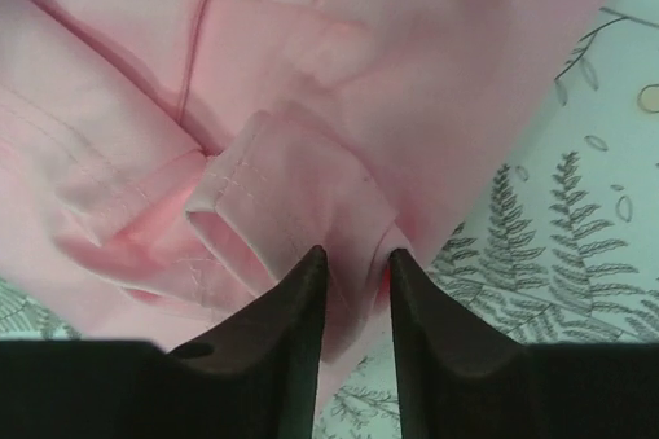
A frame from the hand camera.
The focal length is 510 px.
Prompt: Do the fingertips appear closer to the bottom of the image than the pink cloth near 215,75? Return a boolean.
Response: True.

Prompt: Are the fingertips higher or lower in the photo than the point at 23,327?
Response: The fingertips are higher in the photo.

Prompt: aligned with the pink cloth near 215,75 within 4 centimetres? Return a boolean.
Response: False

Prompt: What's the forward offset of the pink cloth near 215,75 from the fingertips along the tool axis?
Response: To be level with the pink cloth near 215,75, the gripper must still advance 54 millimetres.

